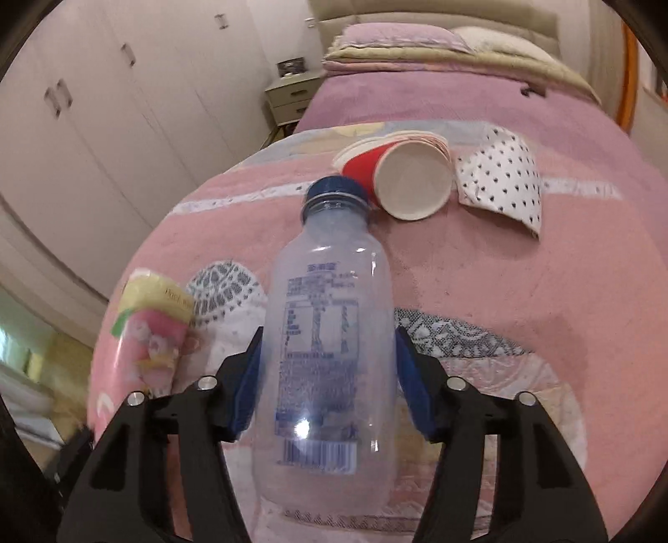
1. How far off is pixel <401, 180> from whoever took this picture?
Roughly 14.1cm from the viewpoint.
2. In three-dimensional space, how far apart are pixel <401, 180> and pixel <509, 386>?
I get 12.8cm.
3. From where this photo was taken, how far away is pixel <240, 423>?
The camera is 6.9cm from pixel <240, 423>.
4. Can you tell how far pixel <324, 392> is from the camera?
About 8.1cm.
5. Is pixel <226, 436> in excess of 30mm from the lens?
yep
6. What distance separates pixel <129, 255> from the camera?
That's 73.7cm.
